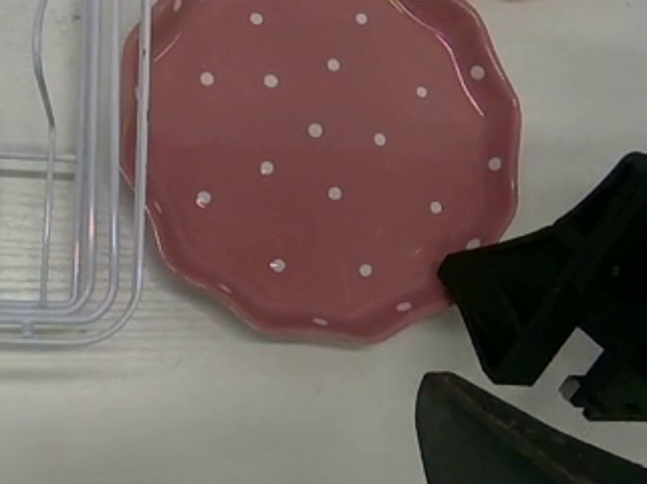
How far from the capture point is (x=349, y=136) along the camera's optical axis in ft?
1.257

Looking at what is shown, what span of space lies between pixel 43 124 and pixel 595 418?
260 millimetres

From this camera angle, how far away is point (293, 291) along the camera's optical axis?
1.185 ft

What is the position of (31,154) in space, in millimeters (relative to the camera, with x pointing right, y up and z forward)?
(-129, 39, 337)

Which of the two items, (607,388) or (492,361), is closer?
(607,388)

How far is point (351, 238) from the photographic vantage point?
376mm

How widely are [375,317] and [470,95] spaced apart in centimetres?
12.3

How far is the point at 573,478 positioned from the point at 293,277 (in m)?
0.273

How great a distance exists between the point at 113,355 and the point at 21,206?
77 mm

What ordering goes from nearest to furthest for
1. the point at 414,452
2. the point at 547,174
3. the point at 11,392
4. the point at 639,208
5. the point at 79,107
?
the point at 639,208
the point at 11,392
the point at 79,107
the point at 414,452
the point at 547,174

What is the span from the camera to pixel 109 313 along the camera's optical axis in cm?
34.0

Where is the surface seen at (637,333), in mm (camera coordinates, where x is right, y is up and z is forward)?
(110, -33, 292)

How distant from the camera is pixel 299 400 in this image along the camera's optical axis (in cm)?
36.4

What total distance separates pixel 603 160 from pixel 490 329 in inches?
5.84

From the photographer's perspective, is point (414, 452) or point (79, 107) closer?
point (79, 107)

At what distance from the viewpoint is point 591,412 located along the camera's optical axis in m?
0.312

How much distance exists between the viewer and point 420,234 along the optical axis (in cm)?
38.8

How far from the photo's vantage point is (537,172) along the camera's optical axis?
427 mm

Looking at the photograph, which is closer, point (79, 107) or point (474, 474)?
point (474, 474)

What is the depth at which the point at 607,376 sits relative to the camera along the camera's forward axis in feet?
0.983

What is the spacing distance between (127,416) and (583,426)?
231 millimetres

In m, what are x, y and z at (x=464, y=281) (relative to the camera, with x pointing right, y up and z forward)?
(0.062, -0.018, 0.362)

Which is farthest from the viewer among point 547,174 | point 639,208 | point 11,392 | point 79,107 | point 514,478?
point 547,174
